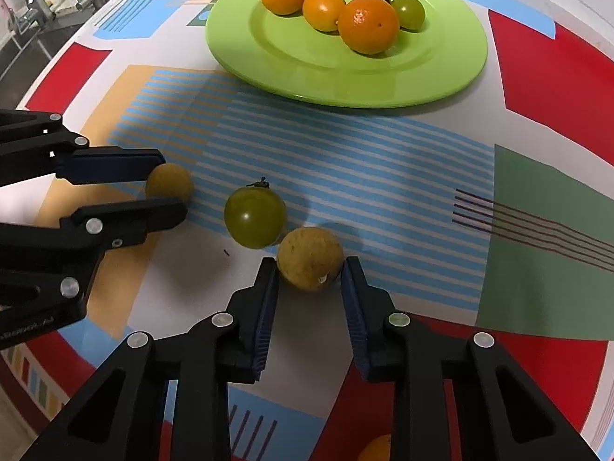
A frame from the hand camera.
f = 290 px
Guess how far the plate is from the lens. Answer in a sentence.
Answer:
The plate has a depth from the camera of 6.1 in.
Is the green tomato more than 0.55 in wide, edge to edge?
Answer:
yes
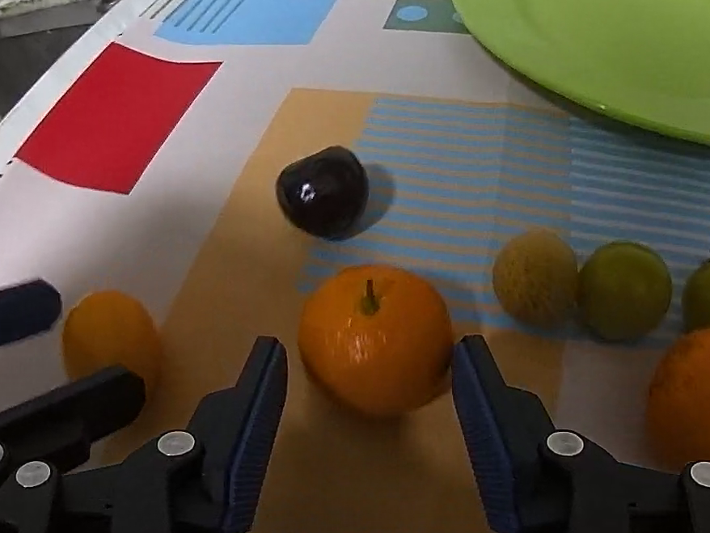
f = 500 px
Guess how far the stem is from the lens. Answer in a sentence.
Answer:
The stem has a depth from the camera of 4.5 in.
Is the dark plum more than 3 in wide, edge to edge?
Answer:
no
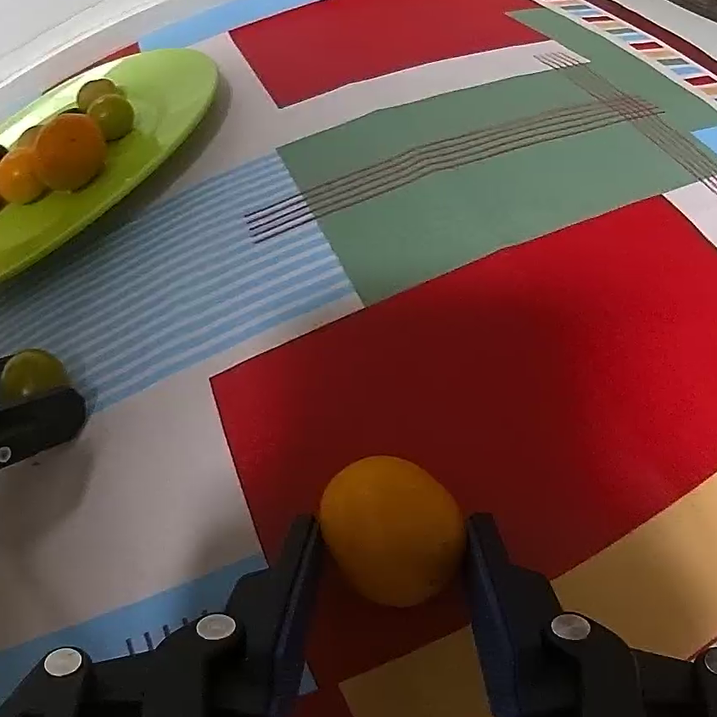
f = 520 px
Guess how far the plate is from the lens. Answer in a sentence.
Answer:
The plate has a depth from the camera of 9.7 in.
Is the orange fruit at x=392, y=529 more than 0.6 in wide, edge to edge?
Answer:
yes
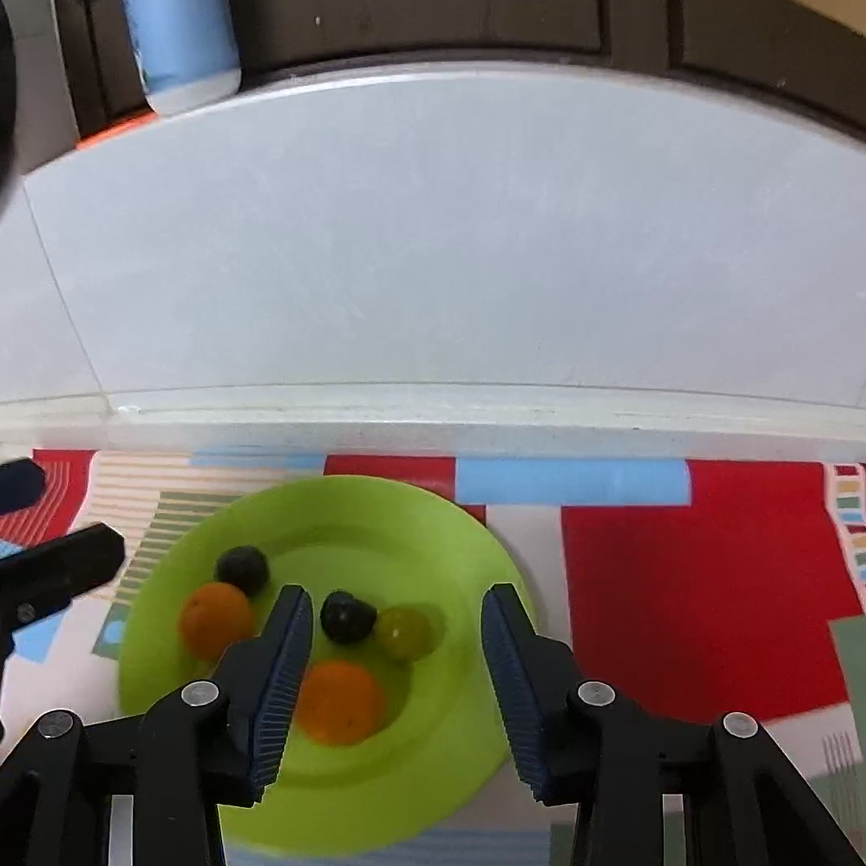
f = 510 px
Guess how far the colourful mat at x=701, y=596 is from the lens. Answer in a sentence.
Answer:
The colourful mat has a depth from the camera of 9.6 in.
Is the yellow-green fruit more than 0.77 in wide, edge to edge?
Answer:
yes
